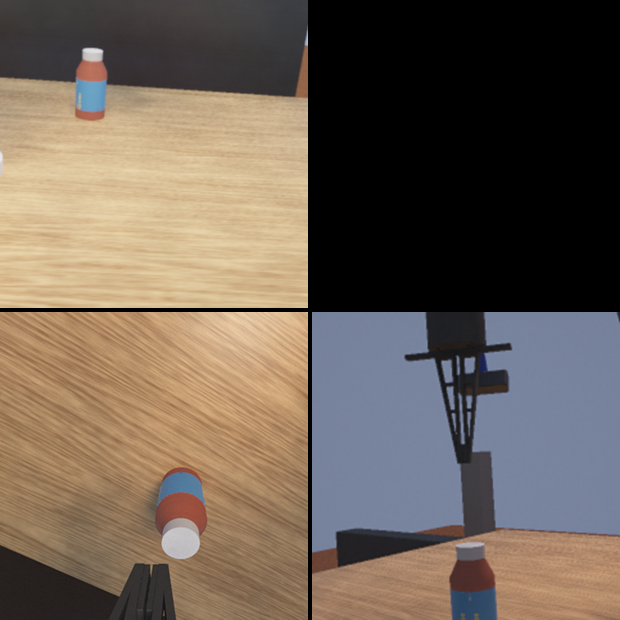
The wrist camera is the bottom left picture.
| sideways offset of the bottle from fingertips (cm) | right by 1.2 |
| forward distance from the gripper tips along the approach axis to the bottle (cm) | 10.2 |
